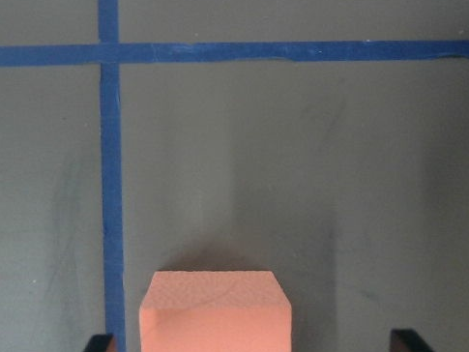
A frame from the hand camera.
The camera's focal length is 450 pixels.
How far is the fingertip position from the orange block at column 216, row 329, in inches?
0.6
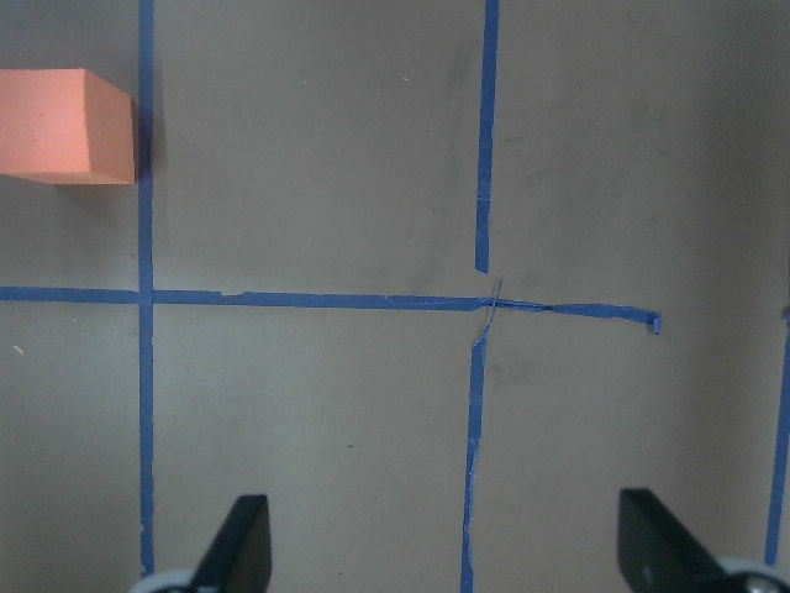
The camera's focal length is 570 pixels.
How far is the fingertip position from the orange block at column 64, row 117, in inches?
13.1
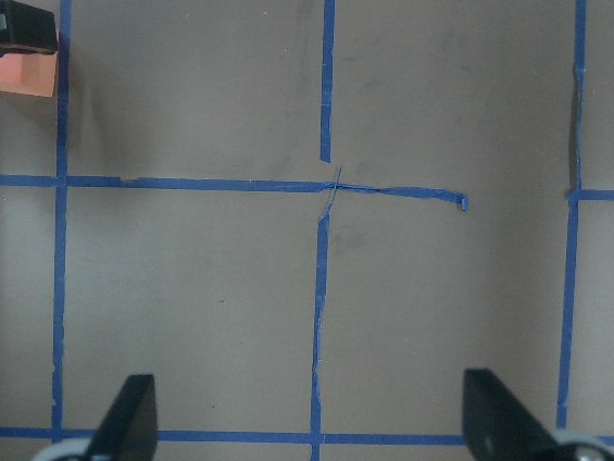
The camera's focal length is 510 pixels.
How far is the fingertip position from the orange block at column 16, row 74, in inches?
14.4
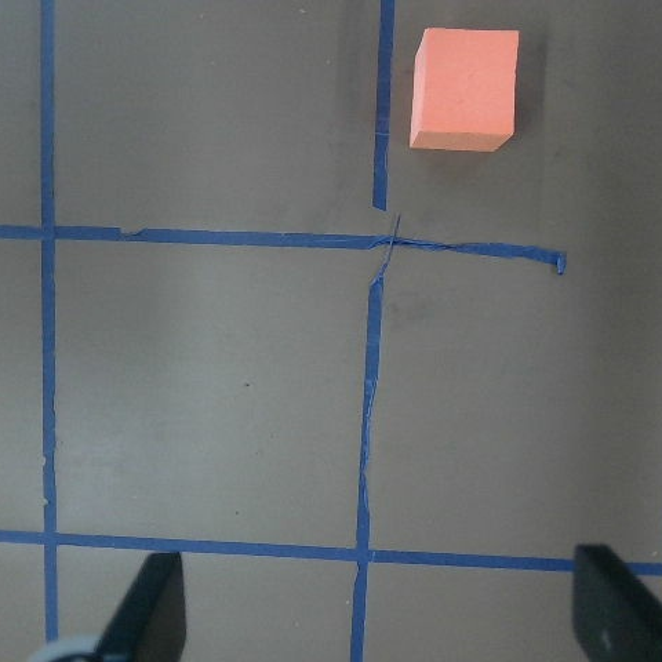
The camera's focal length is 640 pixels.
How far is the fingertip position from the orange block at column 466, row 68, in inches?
12.9
